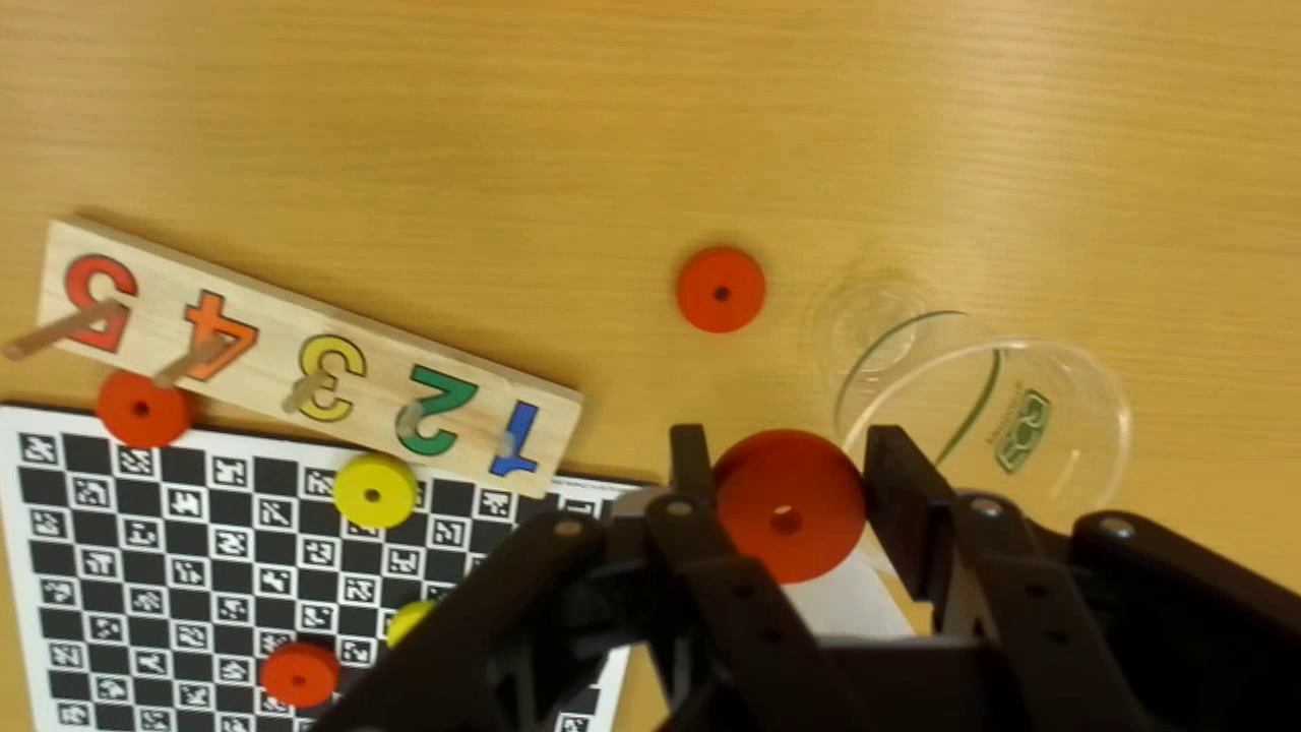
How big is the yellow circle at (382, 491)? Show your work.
Real size ≈ 3.6 cm
Edges: (333, 491), (416, 491)
Size in the image = 416 - 333 = 83 px
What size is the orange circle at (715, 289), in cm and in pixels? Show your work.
Real size ≈ 3.6 cm
Edges: (677, 289), (764, 289)
Size in the image = 764 - 677 = 87 px
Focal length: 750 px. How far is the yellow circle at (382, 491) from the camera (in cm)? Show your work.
Depth = focal length × real size / size in the image = 750 × 3.6 / 83 = 32.5 cm
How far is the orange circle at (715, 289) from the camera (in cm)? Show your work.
Depth = focal length × real size / size in the image = 750 × 3.6 / 87 = 31.0 cm
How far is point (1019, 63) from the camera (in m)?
0.279
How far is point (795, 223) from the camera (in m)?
0.304
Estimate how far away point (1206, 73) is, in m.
0.283
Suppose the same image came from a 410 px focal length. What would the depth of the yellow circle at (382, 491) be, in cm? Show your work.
Depth = focal length × real size / size in the image = 410 × 3.6 / 83 = 17.8 cm
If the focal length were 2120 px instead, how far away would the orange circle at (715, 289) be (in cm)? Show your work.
Depth = focal length × real size / size in the image = 2120 × 3.6 / 87 = 87.7 cm
